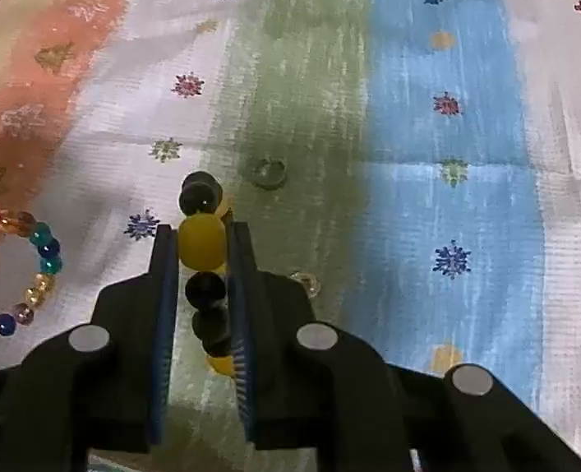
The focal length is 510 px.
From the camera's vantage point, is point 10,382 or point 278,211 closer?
point 10,382

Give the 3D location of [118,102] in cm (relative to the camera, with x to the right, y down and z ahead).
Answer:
(-13.0, -9.9, 35.6)

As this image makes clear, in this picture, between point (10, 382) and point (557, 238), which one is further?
point (557, 238)

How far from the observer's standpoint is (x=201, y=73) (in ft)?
1.195

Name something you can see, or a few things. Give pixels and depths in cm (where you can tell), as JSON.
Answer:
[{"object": "multicoloured bracelet", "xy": [41, 288]}, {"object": "striped cloth", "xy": [452, 49], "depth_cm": 35.9}]

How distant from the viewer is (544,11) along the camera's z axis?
1.214 ft

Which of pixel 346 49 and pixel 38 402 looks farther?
pixel 346 49

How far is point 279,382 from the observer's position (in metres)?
0.081

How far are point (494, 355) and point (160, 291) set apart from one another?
8.95 inches

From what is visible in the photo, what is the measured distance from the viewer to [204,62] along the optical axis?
37.0 cm

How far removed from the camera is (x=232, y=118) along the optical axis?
0.345 m

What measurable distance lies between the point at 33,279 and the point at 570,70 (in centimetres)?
41.8

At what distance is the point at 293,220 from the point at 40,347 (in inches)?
9.40

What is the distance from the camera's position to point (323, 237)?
0.303 metres

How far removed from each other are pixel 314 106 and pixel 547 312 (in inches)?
8.26

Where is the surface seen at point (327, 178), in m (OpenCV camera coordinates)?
(0.024, -0.036, 0.321)

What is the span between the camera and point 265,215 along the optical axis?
1.019ft

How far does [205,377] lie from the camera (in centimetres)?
27.0
